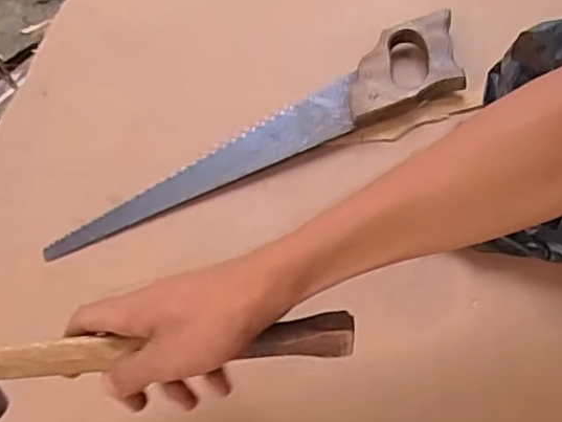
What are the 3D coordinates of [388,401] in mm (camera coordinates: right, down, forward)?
(81, 138, 452)

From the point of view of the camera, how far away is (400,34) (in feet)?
2.035

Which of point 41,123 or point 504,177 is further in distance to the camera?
point 41,123

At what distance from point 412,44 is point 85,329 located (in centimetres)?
41.1

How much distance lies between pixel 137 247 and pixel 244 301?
8.57 inches

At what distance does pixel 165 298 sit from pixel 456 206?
6.87 inches

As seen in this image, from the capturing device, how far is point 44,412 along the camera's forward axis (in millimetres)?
500

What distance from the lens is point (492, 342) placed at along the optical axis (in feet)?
1.499

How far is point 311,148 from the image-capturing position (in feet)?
1.908

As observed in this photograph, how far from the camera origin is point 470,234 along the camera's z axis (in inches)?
13.90

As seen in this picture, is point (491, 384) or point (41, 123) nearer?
point (491, 384)

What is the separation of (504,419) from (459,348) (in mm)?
60

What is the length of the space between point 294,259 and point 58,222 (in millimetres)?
313

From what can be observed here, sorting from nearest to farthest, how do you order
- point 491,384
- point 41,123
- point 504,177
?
point 504,177
point 491,384
point 41,123

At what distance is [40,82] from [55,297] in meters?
0.253

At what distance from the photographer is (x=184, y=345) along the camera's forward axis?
1.195ft

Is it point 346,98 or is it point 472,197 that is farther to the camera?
point 346,98

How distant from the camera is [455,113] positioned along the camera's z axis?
58.1 cm

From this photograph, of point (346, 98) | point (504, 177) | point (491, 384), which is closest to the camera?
point (504, 177)

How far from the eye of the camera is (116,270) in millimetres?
551

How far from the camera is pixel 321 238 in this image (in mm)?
353

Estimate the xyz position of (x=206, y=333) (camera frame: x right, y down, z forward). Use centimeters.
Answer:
(-3.8, 6.8, 36.5)

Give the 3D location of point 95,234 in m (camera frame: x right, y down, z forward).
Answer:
(-0.153, 0.019, 0.581)
